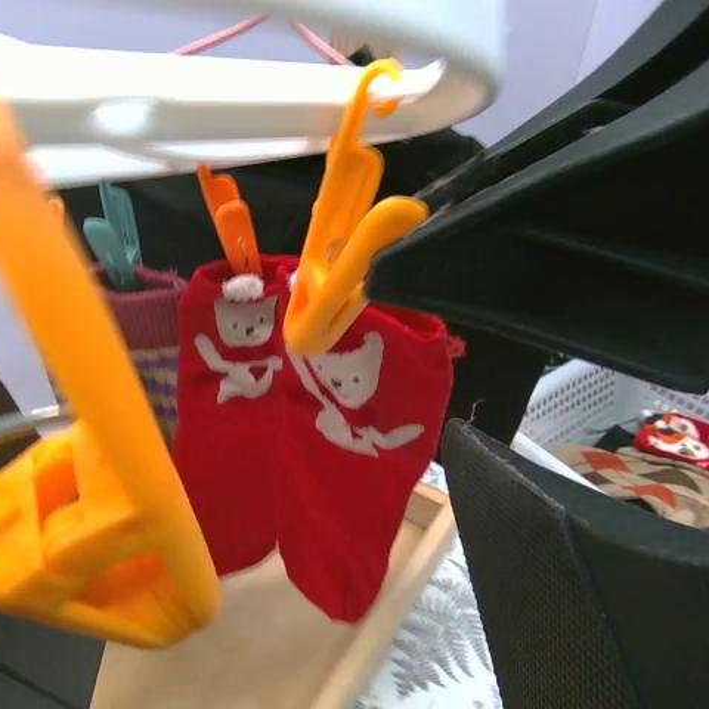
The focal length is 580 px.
### If the orange clip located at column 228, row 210 were pushed sideways toward the image's nearest edge, would it go right or left?
Left.

### Suppose I flip the picture like a mirror. Where does the orange clip land relative to the sock located at column 365, row 402: right or left?
Right.

